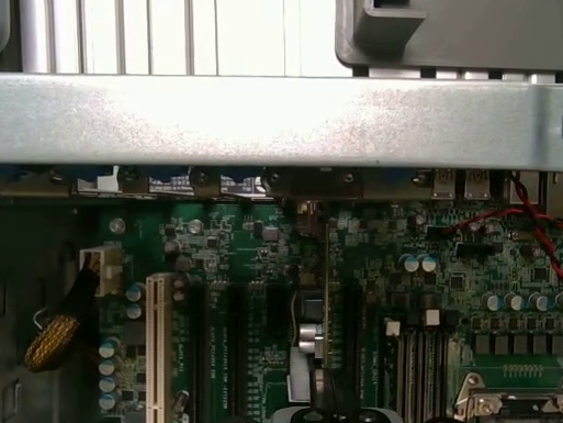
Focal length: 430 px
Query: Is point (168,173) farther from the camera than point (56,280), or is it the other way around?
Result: point (56,280)
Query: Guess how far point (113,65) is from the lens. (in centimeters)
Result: about 24.9 cm
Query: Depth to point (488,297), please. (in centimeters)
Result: about 22.7 cm
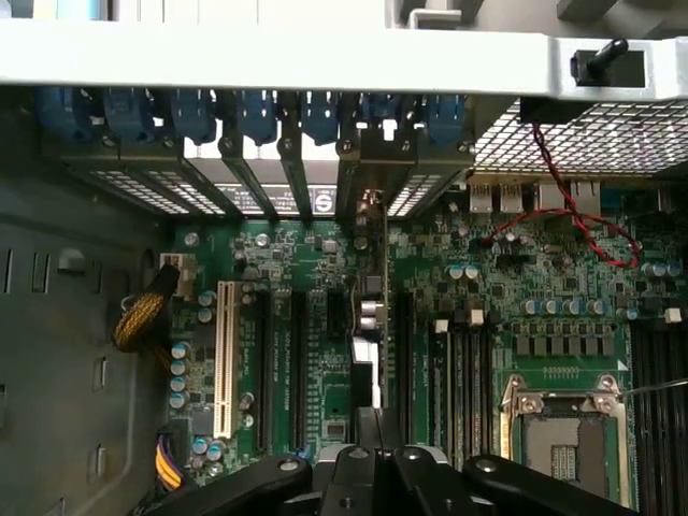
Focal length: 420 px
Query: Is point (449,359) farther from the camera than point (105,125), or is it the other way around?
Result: point (449,359)
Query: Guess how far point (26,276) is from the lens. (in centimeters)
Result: about 14.1 cm
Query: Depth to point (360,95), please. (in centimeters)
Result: about 14.2 cm
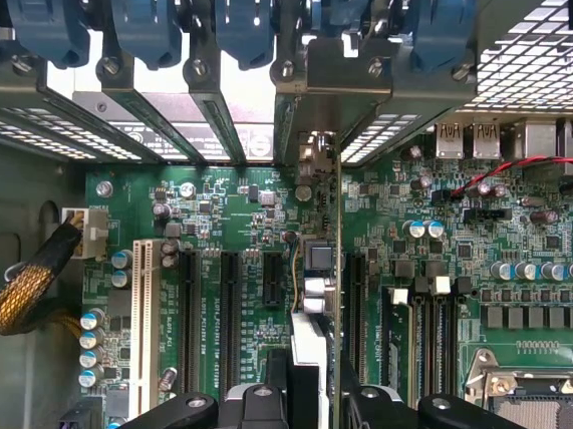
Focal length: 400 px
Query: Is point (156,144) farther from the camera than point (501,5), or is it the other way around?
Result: point (156,144)
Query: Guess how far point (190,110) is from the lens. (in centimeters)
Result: about 20.0 cm
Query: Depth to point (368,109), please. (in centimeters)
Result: about 10.5 cm
